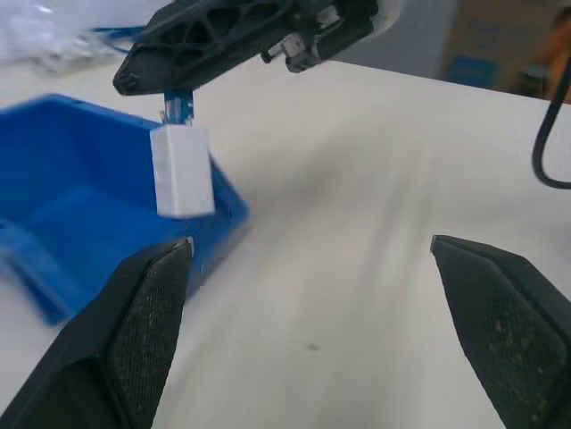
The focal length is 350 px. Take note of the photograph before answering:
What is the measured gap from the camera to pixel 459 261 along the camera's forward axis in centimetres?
8.9

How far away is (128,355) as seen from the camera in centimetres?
6.2

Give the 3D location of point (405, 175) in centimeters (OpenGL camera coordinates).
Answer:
(11.6, 3.9, -33.9)

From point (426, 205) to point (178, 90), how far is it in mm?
237

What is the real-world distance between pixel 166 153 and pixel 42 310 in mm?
115

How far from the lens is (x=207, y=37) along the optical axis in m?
0.12

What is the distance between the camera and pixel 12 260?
15.4 centimetres

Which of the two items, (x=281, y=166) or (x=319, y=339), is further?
(x=281, y=166)

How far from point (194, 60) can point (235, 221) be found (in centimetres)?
12.8

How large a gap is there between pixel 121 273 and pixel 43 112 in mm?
242

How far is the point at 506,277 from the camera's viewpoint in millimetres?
70

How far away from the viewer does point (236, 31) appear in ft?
0.40

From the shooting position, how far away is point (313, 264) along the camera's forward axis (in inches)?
9.76

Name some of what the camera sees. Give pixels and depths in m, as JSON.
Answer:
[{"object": "tiny white plastic coupler", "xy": [181, 172], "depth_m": 0.139}]

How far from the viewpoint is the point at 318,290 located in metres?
0.23

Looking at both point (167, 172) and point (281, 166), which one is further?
point (281, 166)

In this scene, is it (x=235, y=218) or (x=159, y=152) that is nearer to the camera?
(x=159, y=152)

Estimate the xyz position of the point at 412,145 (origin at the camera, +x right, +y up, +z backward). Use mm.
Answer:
(139, 77, -384)
